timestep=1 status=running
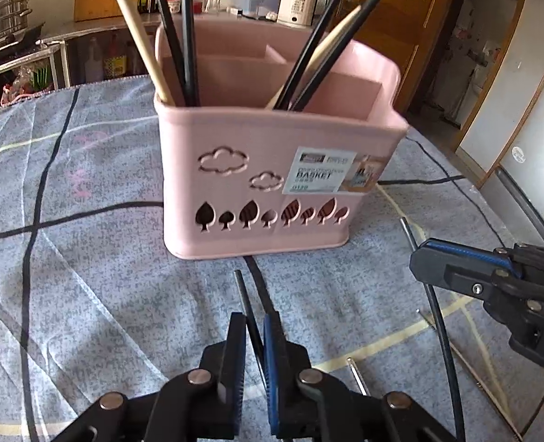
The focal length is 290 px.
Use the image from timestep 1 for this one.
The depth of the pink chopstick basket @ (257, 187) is 16.2 centimetres.
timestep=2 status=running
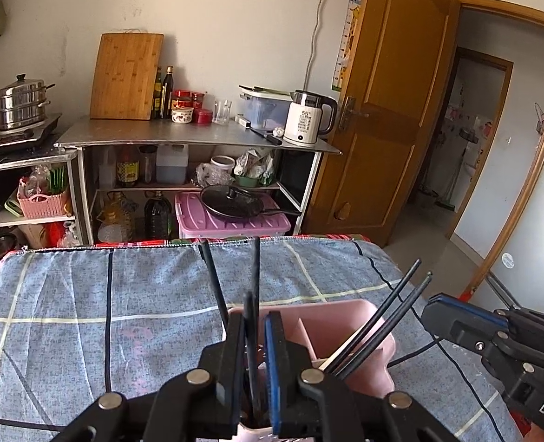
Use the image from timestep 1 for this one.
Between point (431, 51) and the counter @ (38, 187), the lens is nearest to the counter @ (38, 187).
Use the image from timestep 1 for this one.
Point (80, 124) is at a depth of 27.1 centimetres.
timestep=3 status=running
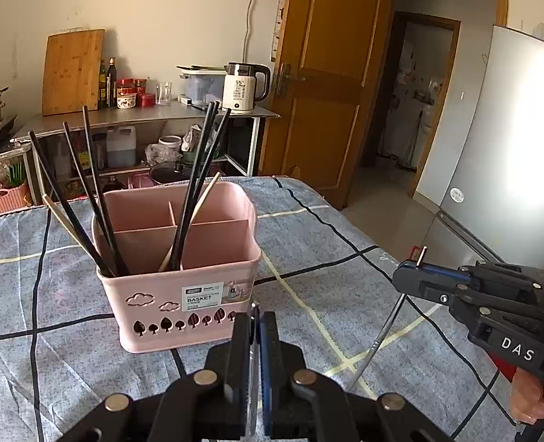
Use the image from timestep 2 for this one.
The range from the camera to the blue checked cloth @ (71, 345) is 26.3 centimetres.
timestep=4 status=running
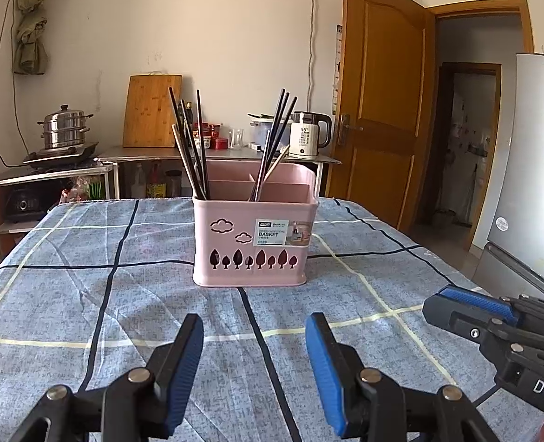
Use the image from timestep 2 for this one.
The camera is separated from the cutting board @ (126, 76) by 107.7 centimetres.
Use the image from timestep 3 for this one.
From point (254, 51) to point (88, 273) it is 162.6 centimetres.
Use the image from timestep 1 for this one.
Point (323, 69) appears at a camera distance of 12.8 centimetres.
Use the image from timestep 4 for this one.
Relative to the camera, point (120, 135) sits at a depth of 144.9 centimetres.
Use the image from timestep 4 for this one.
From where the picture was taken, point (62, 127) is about 104.7 centimetres away.
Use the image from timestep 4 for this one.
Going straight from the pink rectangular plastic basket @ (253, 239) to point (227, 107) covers 147.4 centimetres.
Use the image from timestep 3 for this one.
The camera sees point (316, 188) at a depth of 189.4 centimetres.
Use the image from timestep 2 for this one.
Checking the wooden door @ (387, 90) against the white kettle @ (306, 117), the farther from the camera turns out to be the wooden door.
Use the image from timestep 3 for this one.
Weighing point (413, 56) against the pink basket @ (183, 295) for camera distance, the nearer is the pink basket @ (183, 295).
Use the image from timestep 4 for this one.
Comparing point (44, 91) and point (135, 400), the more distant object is point (44, 91).
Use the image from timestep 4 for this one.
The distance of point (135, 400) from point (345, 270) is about 37.6 centimetres.
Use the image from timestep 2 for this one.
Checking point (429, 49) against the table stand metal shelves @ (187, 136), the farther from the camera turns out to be point (429, 49).
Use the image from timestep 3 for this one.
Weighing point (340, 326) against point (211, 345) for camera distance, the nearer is point (211, 345).
